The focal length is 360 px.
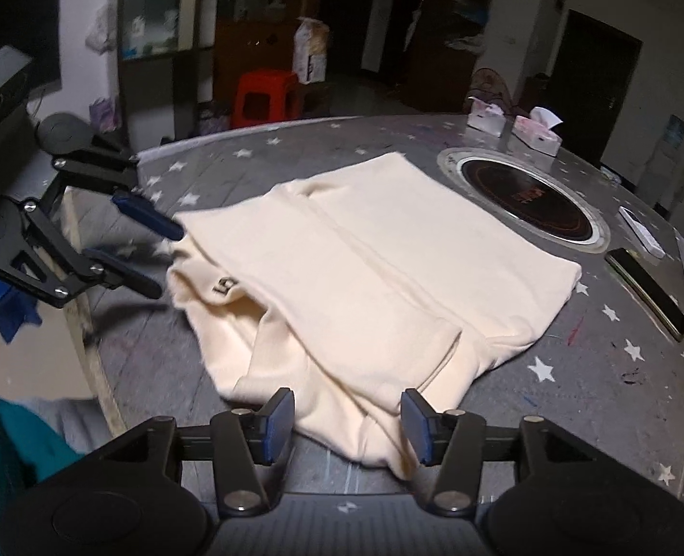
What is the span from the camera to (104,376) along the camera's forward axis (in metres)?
0.18

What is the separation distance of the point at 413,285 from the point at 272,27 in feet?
7.73

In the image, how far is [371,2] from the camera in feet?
12.56

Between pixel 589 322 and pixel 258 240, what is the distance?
1.045 feet

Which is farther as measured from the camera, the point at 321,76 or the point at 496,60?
the point at 496,60

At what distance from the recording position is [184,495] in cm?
4.9

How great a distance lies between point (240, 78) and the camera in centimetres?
190.8

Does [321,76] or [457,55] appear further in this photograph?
[457,55]

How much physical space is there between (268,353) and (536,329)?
8.31 inches

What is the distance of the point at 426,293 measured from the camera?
0.870 ft

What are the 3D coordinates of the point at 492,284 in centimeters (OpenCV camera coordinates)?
(13.3, 0.4, 29.9)

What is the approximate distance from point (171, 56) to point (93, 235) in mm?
1634

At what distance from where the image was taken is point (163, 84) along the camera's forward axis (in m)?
1.62

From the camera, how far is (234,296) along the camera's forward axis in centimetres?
20.3

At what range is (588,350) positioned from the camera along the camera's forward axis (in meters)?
0.26

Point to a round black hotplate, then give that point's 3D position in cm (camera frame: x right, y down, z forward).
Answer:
(525, 198), at (28.8, -13.1, 50.4)

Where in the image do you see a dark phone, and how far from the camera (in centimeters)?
[650, 289], 35.6 centimeters

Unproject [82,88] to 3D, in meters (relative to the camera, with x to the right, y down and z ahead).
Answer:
(-1.376, -1.051, 1.327)

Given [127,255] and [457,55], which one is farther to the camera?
[457,55]

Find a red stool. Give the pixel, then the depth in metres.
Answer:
[265, 97], 1.866 metres
